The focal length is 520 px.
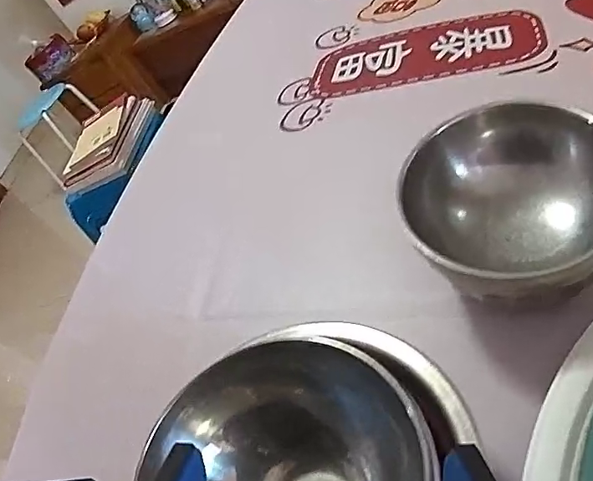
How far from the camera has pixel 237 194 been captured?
39.5cm

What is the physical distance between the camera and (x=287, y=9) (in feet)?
1.998

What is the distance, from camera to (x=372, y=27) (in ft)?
1.563

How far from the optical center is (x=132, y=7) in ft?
7.448

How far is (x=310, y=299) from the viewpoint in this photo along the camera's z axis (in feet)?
0.970

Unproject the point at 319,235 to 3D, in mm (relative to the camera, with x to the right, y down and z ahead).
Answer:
(15, -3, 325)

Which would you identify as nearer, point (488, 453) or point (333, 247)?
point (488, 453)

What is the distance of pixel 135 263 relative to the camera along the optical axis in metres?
0.407

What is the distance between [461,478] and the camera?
0.323 ft

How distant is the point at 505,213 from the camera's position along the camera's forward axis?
228mm

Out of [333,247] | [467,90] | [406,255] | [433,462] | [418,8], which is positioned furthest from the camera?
[418,8]

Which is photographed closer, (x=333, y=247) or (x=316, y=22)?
(x=333, y=247)

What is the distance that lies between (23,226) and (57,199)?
28.8 centimetres

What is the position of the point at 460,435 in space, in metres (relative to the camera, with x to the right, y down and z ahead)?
(0.052, 0.061, 0.148)

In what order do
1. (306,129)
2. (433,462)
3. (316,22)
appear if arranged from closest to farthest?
(433,462) → (306,129) → (316,22)

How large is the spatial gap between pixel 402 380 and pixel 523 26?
0.349 metres

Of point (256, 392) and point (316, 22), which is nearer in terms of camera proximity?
point (256, 392)

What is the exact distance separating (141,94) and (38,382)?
222.8 cm

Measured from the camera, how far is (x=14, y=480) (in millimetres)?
323

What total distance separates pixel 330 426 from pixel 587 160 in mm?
167

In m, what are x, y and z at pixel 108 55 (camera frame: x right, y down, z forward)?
(-0.879, -0.894, 2.194)

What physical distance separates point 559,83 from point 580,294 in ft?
0.575

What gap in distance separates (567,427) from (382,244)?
0.511ft
